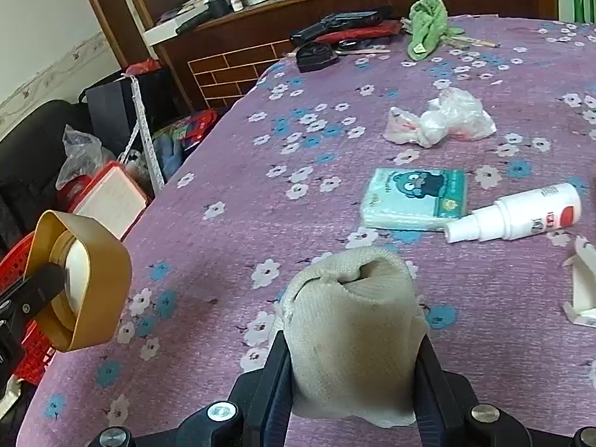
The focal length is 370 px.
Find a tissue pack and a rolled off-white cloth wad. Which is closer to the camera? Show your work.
Tissue pack: at (416, 205), depth ≈ 25.9 cm
Rolled off-white cloth wad: at (355, 330), depth ≈ 9.7 cm
Depths: 9.7 < 25.9
Answer: rolled off-white cloth wad
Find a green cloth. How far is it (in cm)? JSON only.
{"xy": [429, 25], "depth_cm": 49.6}
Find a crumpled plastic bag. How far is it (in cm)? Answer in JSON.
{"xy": [440, 118], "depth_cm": 30.3}
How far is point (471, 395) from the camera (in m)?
0.084
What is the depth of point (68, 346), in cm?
15.0
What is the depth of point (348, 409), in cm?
9.8
